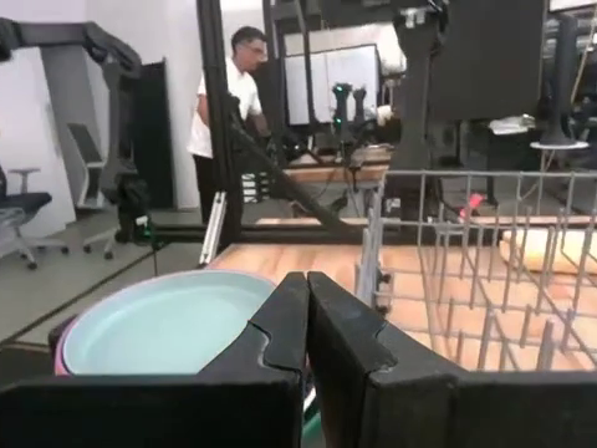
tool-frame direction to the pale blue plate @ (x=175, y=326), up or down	Down.
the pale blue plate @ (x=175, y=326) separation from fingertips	0.294m.
